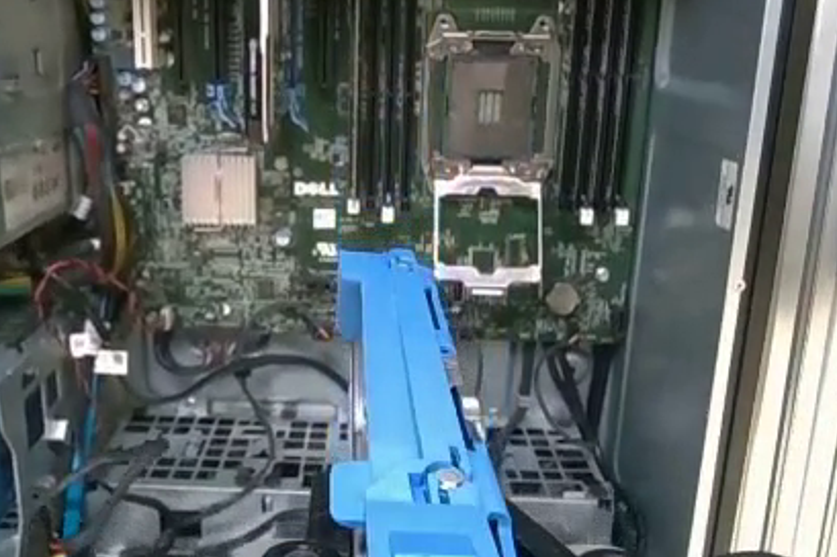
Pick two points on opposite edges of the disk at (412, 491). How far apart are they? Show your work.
Physical size: about 2.9 cm
Opposite edges: (329, 511), (495, 473)
Apparent size = sqrt((495 - 329)^2 + (511 - 473)^2) = 170 px
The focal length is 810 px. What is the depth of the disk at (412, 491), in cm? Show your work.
Distance = focal length * physical size / apparent size = 810 * 2.9 / 170 = 13.8 cm
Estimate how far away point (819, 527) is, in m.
0.56
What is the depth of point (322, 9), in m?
0.46
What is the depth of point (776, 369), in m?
0.53
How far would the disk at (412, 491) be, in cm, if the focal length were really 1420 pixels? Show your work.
Distance = focal length * physical size / apparent size = 1420 * 2.9 / 170 = 24.2 cm
